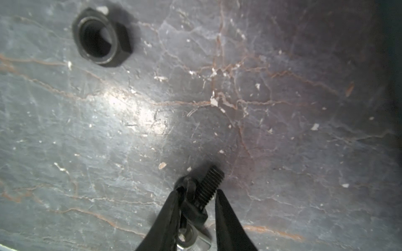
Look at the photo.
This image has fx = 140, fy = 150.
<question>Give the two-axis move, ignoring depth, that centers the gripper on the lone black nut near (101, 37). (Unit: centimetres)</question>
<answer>Shift 4.9 centimeters left and 9.2 centimeters up.</answer>
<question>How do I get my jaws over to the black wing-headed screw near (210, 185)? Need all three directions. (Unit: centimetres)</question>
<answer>Shift 0.8 centimeters right, 1.0 centimeters up and 0.4 centimeters forward.</answer>
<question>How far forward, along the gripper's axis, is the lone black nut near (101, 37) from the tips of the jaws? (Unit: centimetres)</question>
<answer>About 1.7 centimeters.</answer>
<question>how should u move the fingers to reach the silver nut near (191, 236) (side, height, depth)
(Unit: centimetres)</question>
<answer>0.5 centimeters left, 3.3 centimeters down and 0.3 centimeters back in the gripper frame.</answer>
